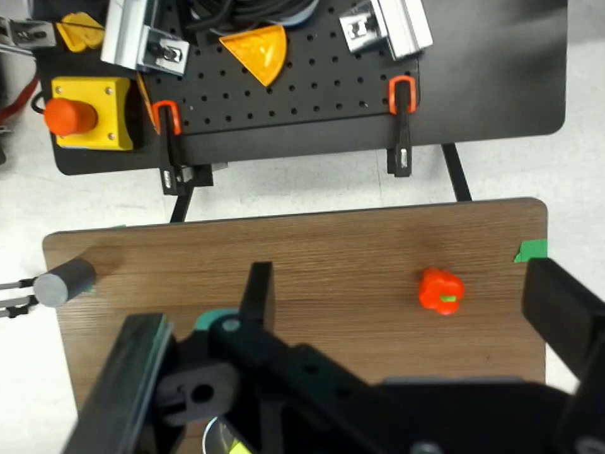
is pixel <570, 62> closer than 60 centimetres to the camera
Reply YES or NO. NO
